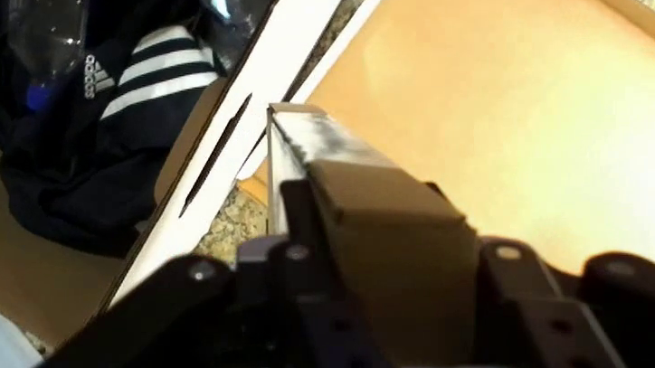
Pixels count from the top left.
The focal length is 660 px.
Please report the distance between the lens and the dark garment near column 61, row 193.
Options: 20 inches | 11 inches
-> 20 inches
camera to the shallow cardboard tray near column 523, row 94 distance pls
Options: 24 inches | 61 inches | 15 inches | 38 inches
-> 24 inches
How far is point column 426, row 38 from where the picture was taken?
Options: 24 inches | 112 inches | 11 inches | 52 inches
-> 24 inches
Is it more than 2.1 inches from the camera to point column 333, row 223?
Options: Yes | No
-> Yes
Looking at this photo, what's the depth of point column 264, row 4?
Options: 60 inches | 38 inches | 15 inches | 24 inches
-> 15 inches
